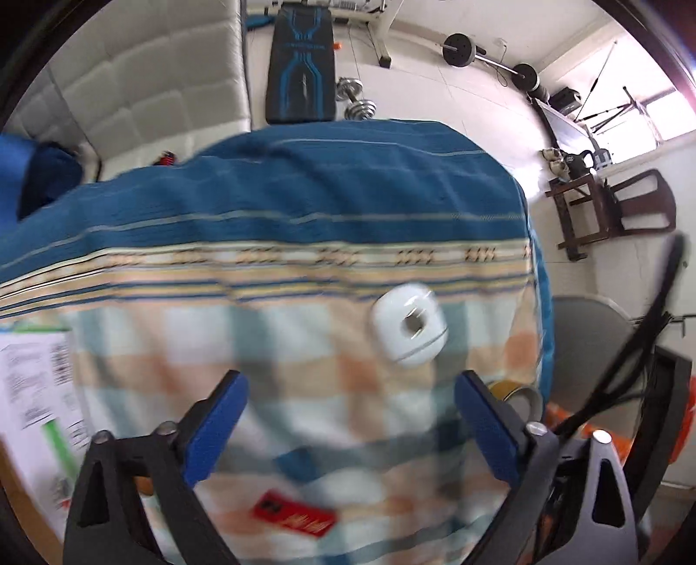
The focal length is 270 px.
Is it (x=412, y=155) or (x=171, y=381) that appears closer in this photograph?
(x=171, y=381)

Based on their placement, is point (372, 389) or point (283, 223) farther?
point (372, 389)

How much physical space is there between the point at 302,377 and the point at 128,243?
0.524 ft

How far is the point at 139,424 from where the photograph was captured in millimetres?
141

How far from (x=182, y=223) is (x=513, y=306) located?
25.9cm

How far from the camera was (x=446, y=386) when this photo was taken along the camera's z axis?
0.648ft

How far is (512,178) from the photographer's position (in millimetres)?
185

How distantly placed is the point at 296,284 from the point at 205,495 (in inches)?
7.59

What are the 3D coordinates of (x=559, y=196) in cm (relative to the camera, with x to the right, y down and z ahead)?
(150.4, -71.8, 137.7)

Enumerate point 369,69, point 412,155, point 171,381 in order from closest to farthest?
1. point 171,381
2. point 412,155
3. point 369,69

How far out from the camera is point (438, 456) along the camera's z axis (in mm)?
199

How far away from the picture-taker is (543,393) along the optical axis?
207 mm

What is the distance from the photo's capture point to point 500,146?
4.108 feet

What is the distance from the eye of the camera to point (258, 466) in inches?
6.43

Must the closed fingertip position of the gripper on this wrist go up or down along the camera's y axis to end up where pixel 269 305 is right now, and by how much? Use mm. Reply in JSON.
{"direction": "up", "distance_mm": 29}

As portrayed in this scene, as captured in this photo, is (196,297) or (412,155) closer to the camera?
(196,297)

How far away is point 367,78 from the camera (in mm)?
1037

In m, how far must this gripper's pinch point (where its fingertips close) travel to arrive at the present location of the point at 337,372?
0.052

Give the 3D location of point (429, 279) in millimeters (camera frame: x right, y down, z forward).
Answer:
(55, -12, 181)

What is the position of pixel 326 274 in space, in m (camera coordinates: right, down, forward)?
(-0.015, -0.014, 0.170)

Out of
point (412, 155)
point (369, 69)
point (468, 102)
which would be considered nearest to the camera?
point (412, 155)

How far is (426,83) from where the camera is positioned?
1.144 meters

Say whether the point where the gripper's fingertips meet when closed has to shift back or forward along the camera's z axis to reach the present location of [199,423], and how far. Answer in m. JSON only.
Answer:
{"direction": "back", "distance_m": 0.054}

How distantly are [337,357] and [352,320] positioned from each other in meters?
0.027

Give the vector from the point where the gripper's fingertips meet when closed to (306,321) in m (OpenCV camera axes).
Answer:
(-0.028, -0.018, 0.040)

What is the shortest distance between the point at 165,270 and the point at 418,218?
0.579 feet

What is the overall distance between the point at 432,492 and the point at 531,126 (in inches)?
92.97
